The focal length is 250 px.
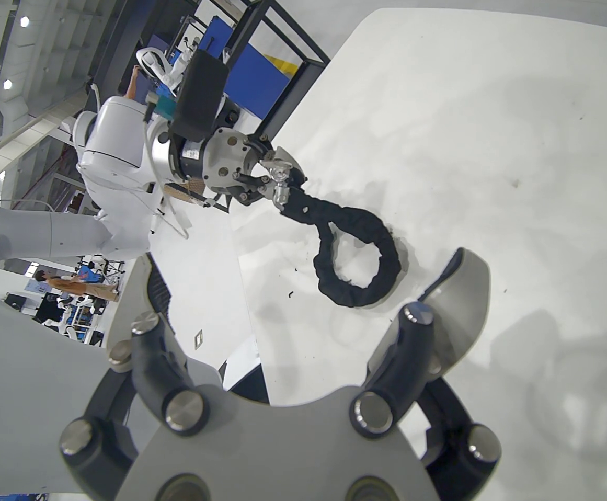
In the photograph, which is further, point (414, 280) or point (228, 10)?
point (228, 10)

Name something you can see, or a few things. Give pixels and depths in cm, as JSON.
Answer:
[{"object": "lock", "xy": [281, 183], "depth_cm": 26.0}]

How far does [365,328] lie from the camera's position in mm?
308

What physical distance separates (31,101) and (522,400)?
26.745 ft

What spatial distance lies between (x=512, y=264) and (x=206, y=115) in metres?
0.299

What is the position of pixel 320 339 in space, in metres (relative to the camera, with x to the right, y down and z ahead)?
(0.021, 0.123, 0.348)

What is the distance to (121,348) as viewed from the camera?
0.246 feet

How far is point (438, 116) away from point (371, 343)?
0.311 meters

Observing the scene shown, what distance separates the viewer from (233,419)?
0.182 feet

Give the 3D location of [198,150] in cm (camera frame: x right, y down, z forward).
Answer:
(-12.0, -11.4, 27.0)

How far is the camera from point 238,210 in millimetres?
661

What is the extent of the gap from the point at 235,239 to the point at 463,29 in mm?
583

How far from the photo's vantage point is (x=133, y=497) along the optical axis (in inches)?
1.64

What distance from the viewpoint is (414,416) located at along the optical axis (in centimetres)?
24.2

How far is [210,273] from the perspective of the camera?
211.3 centimetres

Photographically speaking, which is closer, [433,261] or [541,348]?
[541,348]

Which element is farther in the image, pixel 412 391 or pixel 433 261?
pixel 433 261

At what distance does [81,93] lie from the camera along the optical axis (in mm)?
5224
